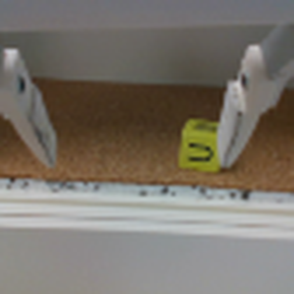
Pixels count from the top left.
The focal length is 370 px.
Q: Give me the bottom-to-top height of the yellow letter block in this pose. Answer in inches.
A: around 1.7 inches
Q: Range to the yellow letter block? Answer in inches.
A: around 12.1 inches
